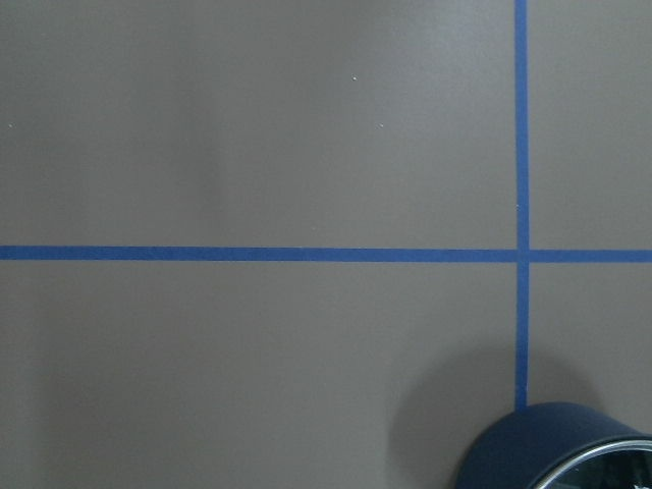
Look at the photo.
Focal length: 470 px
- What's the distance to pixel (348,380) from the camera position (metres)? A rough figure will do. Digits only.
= 0.35
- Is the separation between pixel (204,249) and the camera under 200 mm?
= No
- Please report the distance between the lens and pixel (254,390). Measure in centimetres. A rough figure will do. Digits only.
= 35
